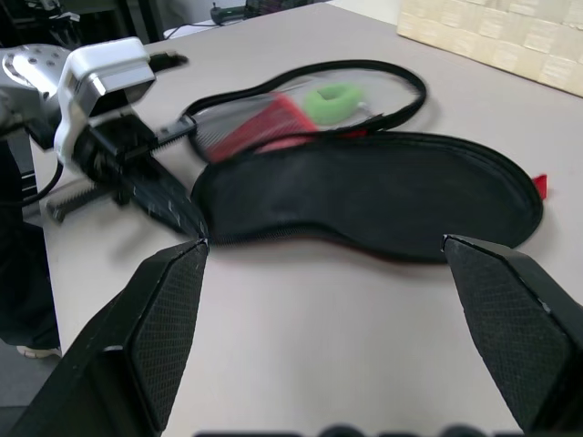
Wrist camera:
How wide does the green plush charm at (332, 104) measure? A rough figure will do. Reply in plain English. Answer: Roughly 7 centimetres.
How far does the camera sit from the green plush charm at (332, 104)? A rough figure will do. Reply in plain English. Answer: Roughly 39 centimetres from the viewpoint.
